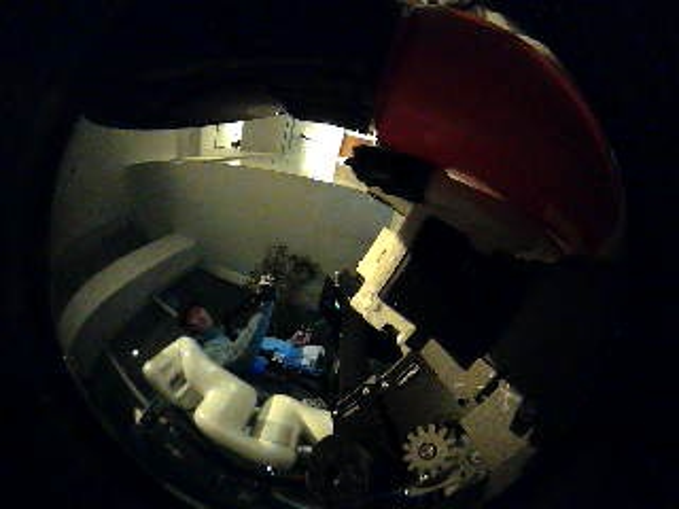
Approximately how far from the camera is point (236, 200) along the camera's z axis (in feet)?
6.10

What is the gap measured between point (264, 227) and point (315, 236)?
2.290 feet

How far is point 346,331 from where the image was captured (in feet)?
1.96

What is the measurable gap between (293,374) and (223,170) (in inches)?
92.59

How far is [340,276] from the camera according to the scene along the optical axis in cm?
108.1

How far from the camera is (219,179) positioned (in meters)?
1.75

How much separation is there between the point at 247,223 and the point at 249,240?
251 mm

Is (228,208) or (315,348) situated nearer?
(315,348)

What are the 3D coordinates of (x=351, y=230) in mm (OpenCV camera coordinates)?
(165, -248, 1886)

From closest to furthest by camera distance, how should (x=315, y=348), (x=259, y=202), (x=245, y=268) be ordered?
(x=315, y=348)
(x=259, y=202)
(x=245, y=268)

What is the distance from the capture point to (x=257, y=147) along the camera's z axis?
3.29 meters

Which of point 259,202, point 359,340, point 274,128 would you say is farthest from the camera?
point 274,128

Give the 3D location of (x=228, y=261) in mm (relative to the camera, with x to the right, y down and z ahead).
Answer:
(-1795, 180, 2327)

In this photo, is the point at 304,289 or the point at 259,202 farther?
the point at 304,289

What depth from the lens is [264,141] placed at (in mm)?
3216

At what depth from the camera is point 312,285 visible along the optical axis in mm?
2286

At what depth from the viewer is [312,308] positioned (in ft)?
8.08

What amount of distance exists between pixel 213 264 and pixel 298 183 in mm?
2132

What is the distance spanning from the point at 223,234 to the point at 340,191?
183.8 centimetres

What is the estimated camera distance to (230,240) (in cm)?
214.1

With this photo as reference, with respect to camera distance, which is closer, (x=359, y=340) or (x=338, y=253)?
(x=359, y=340)

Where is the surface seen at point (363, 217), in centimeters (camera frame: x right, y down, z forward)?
(30.6, -38.6, 180.6)

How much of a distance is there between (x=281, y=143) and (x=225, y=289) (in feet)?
11.07
